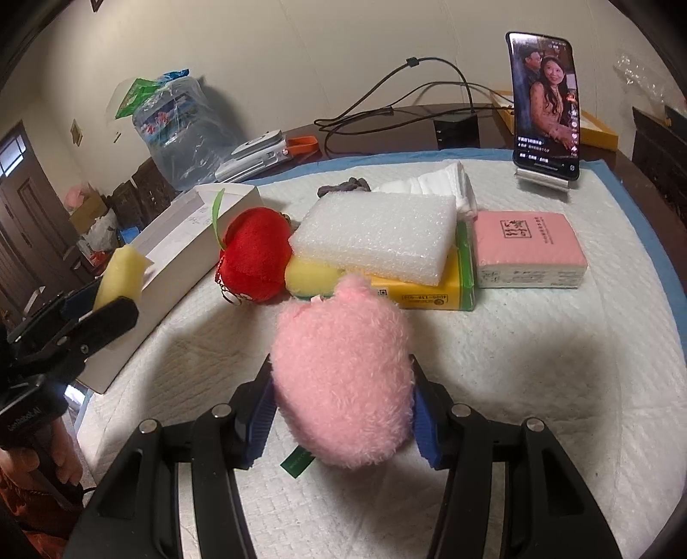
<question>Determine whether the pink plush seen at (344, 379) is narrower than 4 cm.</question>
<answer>No</answer>
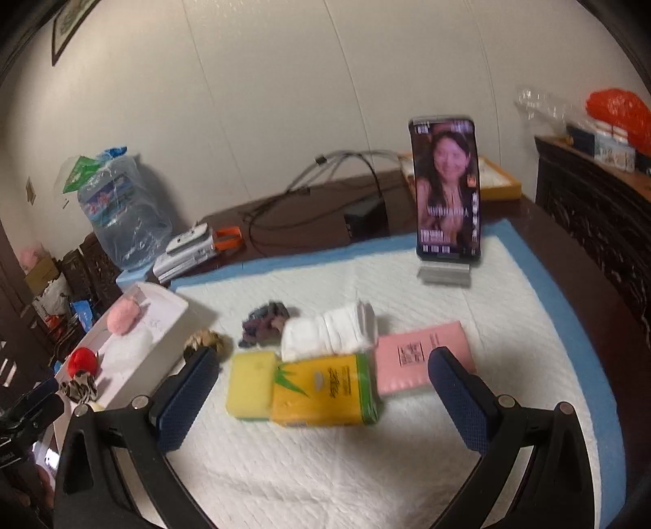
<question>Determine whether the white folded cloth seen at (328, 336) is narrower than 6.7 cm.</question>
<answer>Yes</answer>
